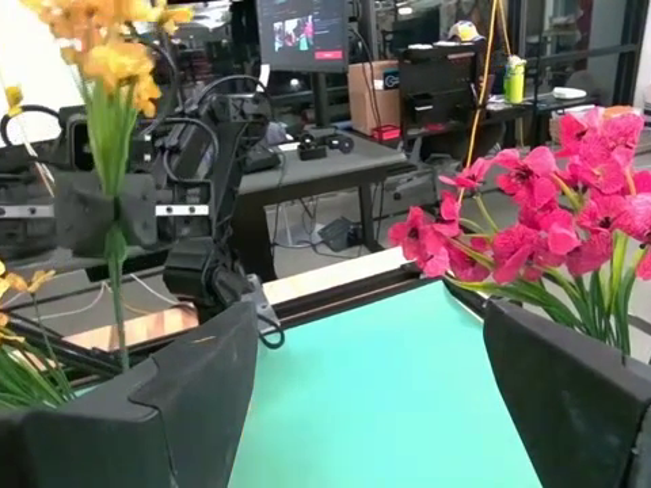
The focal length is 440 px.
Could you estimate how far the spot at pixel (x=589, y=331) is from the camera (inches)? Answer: 11.0
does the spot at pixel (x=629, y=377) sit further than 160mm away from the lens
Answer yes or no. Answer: no
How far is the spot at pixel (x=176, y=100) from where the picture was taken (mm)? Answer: 547
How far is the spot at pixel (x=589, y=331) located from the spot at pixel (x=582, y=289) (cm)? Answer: 3.9
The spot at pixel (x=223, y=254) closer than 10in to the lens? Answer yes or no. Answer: no
